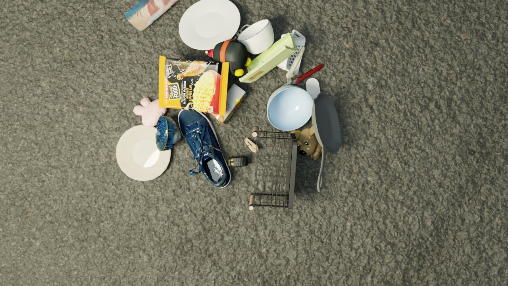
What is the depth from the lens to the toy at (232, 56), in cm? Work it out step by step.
Opposite edges: (209, 49), (243, 74)
Physical size parallel to the image plane ≈ 13.1 cm
Size in pixels = √((243 − 209)² + (74 − 49)²) = 42 px
Focal length ≈ 360 px
Distance = focal length × physical size / size in pixels = 360 × 13.1 / 42 = 112.3 cm
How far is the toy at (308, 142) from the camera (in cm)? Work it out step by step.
Opposite edges: (302, 129), (315, 160)
Physical size parallel to the image plane ≈ 10.6 cm
Size in pixels = √((315 − 302)² + (160 − 129)²) = 34 px
Distance = focal length × physical size / size in pixels = 360 × 10.6 / 34 = 112.2 cm
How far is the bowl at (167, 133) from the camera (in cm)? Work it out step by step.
Opposite edges: (164, 115), (164, 150)
Physical size parallel to the image plane ≈ 11.1 cm
Size in pixels = 150 − 115 = 35 px
Distance = focal length × physical size / size in pixels = 360 × 11.1 / 35 = 114.2 cm
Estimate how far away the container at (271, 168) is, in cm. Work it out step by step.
Opposite edges: (271, 131), (273, 207)
Physical size parallel to the image plane ≈ 23.2 cm
Size in pixels = √((273 − 271)² + (207 − 131)²) = 76 px
Distance = focal length × physical size / size in pixels = 360 × 23.2 / 76 = 109.9 cm
